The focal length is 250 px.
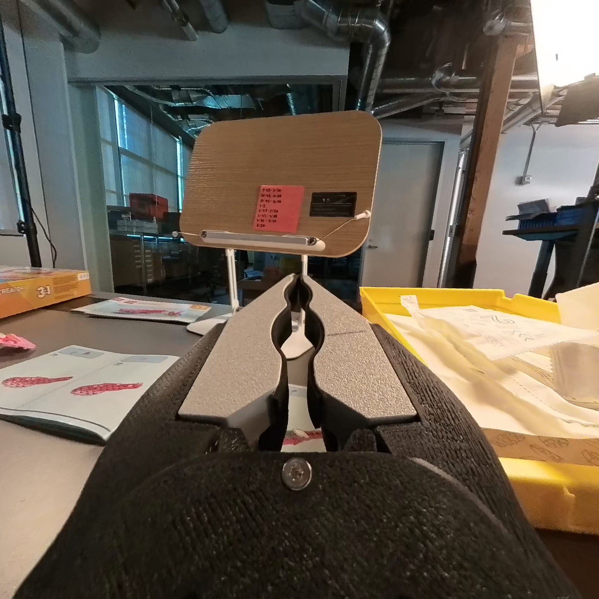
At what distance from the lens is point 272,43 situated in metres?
2.382

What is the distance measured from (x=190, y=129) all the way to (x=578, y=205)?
16.860 ft

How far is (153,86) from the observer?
124.57 inches

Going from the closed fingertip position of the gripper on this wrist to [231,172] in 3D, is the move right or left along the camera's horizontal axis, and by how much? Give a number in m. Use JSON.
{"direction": "left", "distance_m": 0.121}

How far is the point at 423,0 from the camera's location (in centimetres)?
236.7

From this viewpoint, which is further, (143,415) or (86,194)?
(86,194)

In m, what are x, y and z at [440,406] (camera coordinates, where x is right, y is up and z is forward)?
(0.037, -0.028, 0.067)

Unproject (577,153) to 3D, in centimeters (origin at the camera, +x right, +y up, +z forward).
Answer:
(423.9, 222.3, 383.0)

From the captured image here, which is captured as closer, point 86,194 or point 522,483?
point 522,483

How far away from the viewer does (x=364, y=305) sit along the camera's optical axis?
0.363 m

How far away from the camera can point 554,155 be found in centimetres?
386.8

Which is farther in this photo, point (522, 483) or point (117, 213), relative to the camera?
point (117, 213)

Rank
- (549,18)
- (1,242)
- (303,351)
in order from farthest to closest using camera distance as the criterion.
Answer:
(1,242), (549,18), (303,351)

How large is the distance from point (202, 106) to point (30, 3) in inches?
74.88

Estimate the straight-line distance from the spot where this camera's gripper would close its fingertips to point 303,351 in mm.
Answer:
245

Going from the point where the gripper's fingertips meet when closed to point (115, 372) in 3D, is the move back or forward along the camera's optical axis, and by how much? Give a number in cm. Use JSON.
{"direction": "forward", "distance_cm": 12.7}

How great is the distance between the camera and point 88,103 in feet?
9.387

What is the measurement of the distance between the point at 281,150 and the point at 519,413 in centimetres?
45.2

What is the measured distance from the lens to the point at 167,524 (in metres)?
0.044

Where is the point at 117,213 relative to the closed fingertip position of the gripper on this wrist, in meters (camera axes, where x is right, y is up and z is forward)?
(-2.453, 1.151, 3.240)

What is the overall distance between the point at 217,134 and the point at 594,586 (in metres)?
0.637

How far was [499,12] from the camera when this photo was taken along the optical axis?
6.266 ft

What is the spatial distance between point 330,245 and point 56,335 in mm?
437

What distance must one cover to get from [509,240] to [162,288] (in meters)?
5.473

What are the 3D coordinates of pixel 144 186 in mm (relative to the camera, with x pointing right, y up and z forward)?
(-2680, 1958, 4339)

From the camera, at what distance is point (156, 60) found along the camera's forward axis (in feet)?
8.301

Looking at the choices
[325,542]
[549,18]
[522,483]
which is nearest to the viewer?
[325,542]
